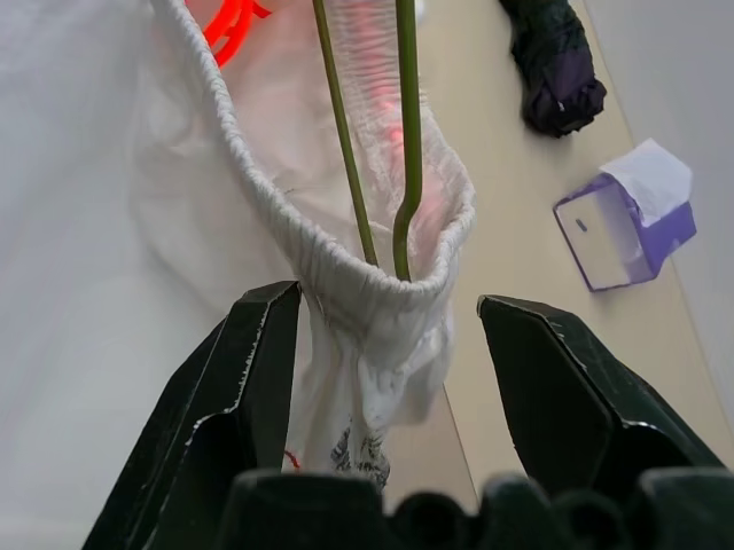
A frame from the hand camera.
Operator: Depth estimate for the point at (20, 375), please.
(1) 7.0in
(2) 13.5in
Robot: 1
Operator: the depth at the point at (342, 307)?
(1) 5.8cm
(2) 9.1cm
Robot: 2
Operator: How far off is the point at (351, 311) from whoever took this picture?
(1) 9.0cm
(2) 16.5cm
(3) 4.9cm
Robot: 1
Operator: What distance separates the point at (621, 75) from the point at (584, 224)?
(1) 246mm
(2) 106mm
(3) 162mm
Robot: 1
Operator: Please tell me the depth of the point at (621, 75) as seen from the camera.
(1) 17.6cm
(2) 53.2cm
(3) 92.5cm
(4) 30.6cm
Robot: 2
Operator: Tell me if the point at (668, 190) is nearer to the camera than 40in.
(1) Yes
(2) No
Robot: 1
